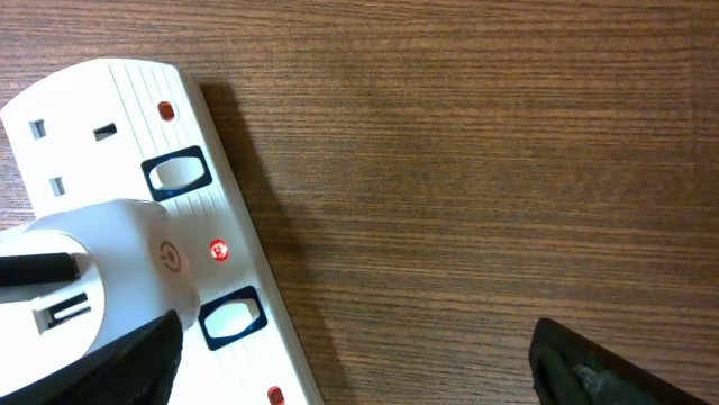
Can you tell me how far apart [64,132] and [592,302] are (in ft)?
0.660

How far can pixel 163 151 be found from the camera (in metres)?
0.127

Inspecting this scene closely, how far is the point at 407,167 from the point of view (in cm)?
14.2

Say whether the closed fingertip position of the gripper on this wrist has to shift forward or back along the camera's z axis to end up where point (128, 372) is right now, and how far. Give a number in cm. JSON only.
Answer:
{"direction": "back", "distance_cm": 2.1}

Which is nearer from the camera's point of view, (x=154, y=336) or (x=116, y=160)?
(x=154, y=336)

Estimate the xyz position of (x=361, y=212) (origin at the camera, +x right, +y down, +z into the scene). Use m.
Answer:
(0.002, 0.004, 0.143)

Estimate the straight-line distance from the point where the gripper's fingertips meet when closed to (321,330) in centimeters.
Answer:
5.1

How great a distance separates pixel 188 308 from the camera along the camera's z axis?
10.7cm

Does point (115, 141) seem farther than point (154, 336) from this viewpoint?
Yes

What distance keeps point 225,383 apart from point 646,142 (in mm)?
175

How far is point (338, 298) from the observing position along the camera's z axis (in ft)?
0.464

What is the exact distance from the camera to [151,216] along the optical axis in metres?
0.104

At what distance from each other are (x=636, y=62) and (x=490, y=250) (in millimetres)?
91

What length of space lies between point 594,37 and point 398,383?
6.01 inches

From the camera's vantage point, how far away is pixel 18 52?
0.514 feet

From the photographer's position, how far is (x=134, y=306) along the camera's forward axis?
3.69 inches

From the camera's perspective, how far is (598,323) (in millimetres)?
134

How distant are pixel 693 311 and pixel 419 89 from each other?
0.130m

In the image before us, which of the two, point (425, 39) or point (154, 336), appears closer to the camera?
point (154, 336)

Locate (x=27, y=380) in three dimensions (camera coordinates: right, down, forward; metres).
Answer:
(-0.080, 0.044, 0.088)

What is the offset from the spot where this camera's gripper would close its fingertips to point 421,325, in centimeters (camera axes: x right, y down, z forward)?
(2.5, 1.2, 4.4)

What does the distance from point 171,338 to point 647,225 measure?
163 millimetres

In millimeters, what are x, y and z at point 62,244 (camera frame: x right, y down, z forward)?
(-73, 11, 89)

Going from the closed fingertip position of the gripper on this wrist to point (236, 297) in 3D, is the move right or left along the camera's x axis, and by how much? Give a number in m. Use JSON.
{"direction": "left", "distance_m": 0.041}

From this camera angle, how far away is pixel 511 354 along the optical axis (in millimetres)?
136
